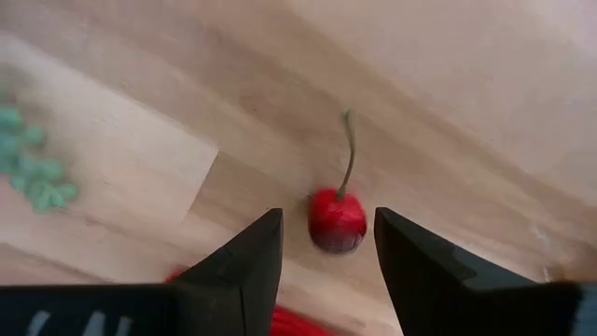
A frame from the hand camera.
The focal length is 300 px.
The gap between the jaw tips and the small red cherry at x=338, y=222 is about 0.5cm.
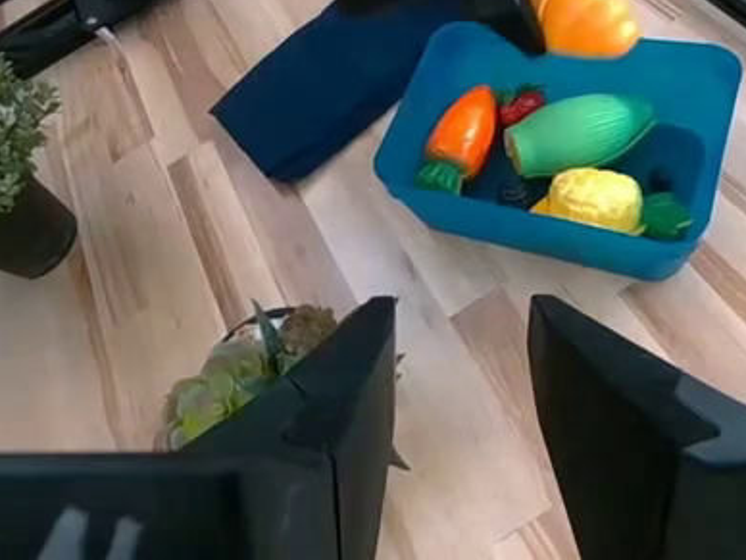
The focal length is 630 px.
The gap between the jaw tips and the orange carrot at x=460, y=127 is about 30.8cm.
